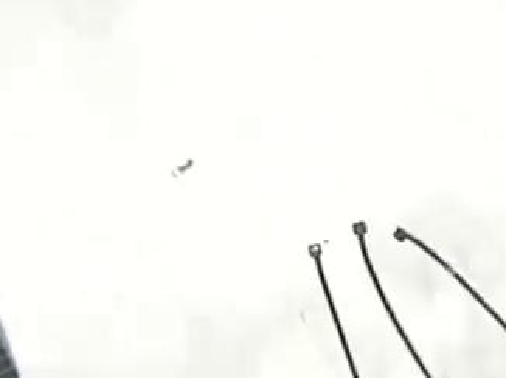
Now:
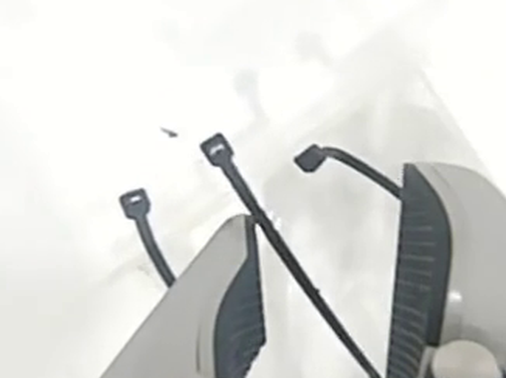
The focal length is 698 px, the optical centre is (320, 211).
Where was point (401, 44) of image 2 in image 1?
[453, 195]
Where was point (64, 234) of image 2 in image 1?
[258, 298]
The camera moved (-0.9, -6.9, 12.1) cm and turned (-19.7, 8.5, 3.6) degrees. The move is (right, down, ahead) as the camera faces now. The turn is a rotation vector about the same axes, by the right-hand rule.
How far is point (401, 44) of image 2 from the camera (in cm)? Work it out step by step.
Same point in image 1: (453, 195)
Lens distortion: small
Corrected for the turn = (453, 195) rotated by (19.7, -8.5, -3.6) degrees = (343, -61)
Shift in y = -61 - 44 = -105 px
Pixels from centre = -61 - 211 = -272 px
Depth = (focal length × move down - pixels from centre × move ahead) / shift = (698 × (-6.9) - (-272) × 12.1) / (-105) = (-4816.2 - (-3291.2)) / (-105) = -1525 / (-105) = 14.5 cm
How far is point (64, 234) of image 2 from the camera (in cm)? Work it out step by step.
Same point in image 1: (258, 298)
Lens distortion: small
Corrected for the turn = (258, 298) rotated by (19.7, -8.5, -3.6) degrees = (147, 61)
Shift in y = 61 - 234 = -173 px
Pixels from centre = 61 - 211 = -150 px
Depth = (focal length × move down - pixels from centre × move ahead) / shift = (698 × (-6.9) - (-150) × 12.1) / (-173) = (-4816.2 - (-1815)) / (-173) = -3001.2 / (-173) = 17.3 cm
